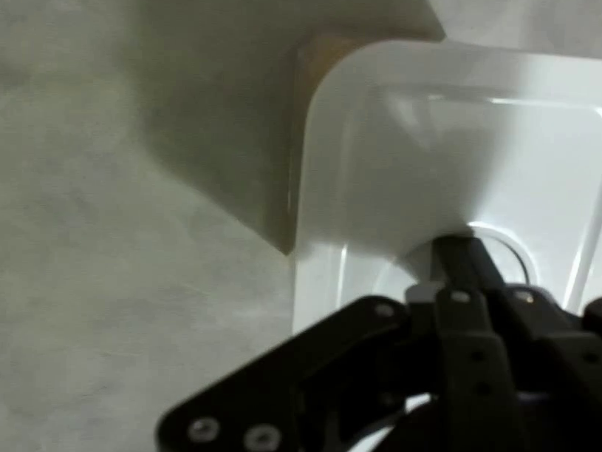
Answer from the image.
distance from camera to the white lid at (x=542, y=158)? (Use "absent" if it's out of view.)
Around 0.156 meters
